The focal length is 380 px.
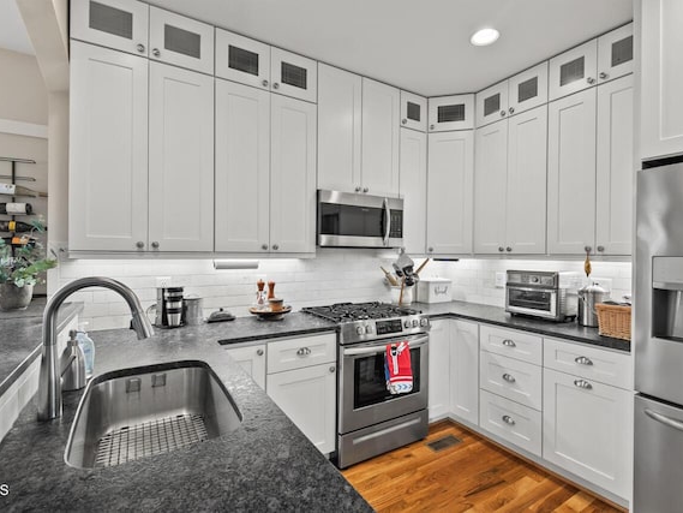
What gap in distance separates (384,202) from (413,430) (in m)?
1.76

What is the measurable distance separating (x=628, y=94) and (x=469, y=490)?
8.44 feet

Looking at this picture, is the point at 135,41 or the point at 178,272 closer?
the point at 135,41

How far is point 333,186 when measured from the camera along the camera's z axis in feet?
9.67

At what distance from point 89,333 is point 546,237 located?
3.03 m

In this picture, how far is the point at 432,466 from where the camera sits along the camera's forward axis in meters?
2.48

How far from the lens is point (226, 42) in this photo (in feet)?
8.19

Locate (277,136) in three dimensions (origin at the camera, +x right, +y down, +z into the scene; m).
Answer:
(-0.44, -0.84, 2.69)

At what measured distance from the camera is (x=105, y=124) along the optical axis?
7.10 ft

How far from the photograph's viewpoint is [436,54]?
272 cm

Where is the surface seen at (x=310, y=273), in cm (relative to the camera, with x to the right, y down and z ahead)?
(-26, 14, 318)

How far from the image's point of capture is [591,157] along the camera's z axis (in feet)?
8.12

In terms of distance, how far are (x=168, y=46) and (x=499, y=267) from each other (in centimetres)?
302

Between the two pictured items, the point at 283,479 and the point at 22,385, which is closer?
the point at 283,479

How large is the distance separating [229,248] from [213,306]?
51cm

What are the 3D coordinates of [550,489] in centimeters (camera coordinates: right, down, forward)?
(124, 138, 223)

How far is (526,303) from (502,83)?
1788 mm

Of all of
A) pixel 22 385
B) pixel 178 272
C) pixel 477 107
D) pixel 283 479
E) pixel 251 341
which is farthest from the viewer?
pixel 477 107

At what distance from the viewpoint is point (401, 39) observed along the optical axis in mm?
2545

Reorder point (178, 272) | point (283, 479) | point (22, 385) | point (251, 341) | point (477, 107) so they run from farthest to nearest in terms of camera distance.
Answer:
point (477, 107) → point (178, 272) → point (251, 341) → point (22, 385) → point (283, 479)

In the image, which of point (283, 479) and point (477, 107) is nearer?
point (283, 479)

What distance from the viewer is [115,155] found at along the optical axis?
219 centimetres

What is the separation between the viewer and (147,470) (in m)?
0.80
